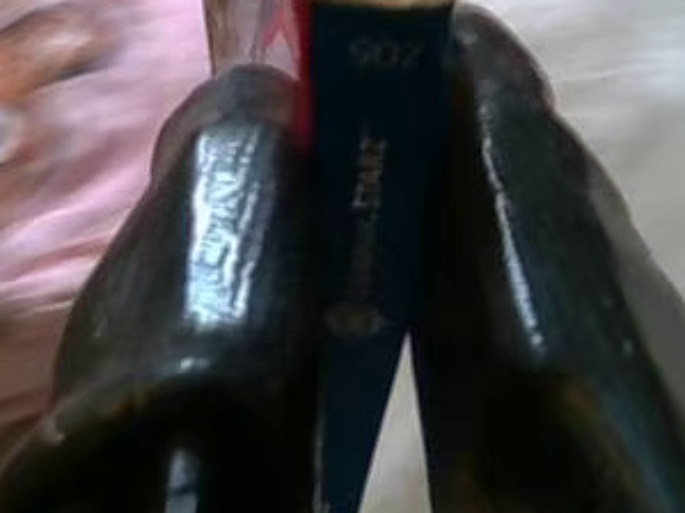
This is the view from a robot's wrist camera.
Input: At what distance from the camera does pixel (x=383, y=291) appear?
Output: approx. 0.079 meters
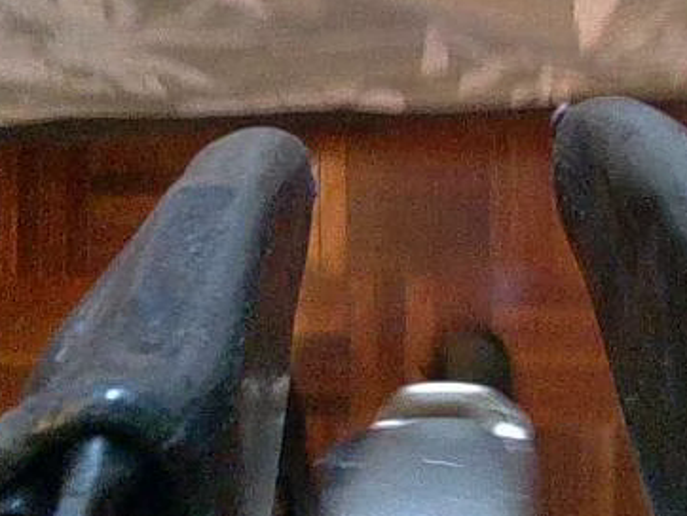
Input: At what distance from the camera does pixel (x=386, y=331) appear?
Output: approx. 0.710 meters
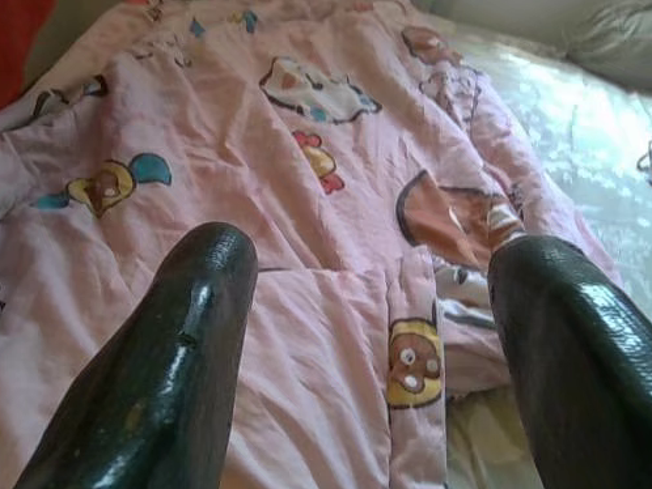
Input: At what distance from the camera does pixel (x=216, y=467) appear?
Output: approx. 0.081 meters
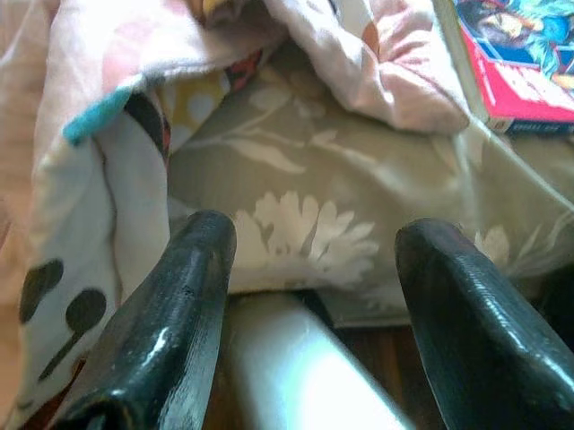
Input: At what distance from the camera does pixel (x=324, y=208) appear?
Output: approx. 0.215 meters
